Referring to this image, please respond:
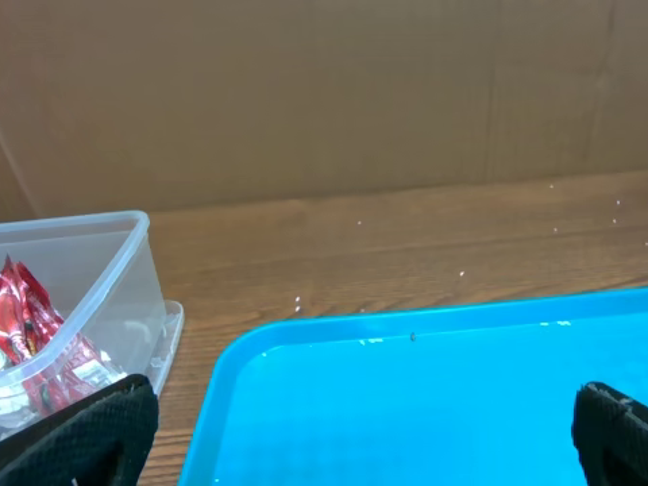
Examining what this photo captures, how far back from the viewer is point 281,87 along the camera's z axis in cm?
54.6

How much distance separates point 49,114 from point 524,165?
617mm

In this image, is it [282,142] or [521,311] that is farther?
[282,142]

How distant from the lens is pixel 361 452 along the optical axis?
26.7cm

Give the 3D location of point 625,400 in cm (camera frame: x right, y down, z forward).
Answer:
(5.6, 3.0, 7.6)

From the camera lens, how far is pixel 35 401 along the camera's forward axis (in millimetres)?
231

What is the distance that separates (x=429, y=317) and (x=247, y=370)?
0.15 metres

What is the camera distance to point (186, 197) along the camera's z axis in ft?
2.04

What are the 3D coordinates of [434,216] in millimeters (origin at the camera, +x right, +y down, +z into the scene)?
(137, -33, 533)

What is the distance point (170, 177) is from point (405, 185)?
12.50 inches

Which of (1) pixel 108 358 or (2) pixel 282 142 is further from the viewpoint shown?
(2) pixel 282 142

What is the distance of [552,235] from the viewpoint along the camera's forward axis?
46.4 cm

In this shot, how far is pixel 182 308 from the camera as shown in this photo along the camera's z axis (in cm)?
42.8

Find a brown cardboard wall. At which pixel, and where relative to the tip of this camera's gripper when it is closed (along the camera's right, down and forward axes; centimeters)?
[338,93], offset (1.0, -22.0, 45.4)

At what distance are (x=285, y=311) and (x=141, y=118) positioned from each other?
0.33 meters

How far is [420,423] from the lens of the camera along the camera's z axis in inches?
10.98

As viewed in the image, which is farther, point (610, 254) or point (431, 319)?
point (610, 254)

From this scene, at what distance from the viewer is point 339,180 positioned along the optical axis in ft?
1.98
